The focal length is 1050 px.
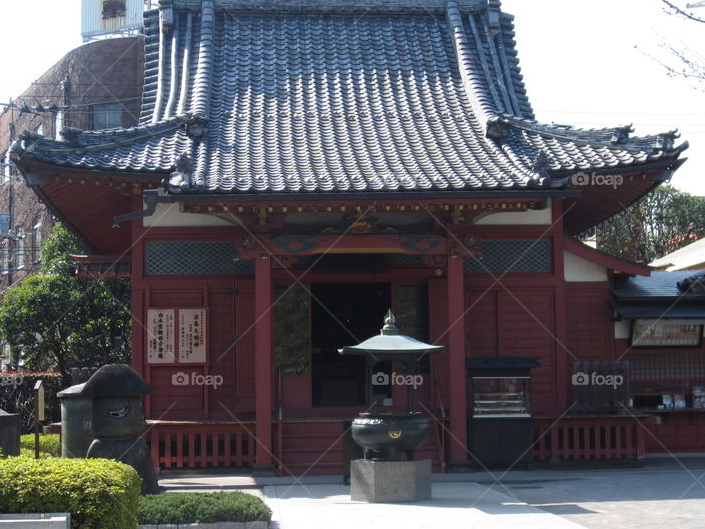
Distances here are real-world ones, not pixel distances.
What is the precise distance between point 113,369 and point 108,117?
32463 mm

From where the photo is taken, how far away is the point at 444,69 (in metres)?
21.4

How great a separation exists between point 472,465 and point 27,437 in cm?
868

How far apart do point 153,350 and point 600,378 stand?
7729 millimetres

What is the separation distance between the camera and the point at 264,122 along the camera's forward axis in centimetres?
1959

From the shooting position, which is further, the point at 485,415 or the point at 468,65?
the point at 468,65

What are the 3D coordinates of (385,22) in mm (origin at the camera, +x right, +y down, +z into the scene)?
(722, -5295, 22955)

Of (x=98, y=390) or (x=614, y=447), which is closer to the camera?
(x=98, y=390)

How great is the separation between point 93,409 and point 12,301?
16700 mm

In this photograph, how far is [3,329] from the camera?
91.7 ft

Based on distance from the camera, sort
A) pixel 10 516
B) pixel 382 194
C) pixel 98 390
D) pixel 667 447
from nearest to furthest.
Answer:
pixel 10 516 → pixel 98 390 → pixel 382 194 → pixel 667 447

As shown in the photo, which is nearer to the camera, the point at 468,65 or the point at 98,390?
the point at 98,390

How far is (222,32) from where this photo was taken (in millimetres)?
22531

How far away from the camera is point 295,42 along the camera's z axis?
879 inches

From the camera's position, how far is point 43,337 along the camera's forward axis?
2800cm

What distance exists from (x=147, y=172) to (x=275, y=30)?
728cm

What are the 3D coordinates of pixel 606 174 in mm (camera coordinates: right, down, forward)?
(4206, -1490, 17343)

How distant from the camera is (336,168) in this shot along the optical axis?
1714 centimetres

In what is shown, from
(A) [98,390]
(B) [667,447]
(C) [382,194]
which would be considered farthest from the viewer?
(B) [667,447]

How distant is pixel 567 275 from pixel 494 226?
5.92 ft

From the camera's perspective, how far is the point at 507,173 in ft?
55.1

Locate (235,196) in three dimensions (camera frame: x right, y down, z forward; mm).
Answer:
(-1784, -1039, 16123)

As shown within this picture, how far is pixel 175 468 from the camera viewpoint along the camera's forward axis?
17420mm
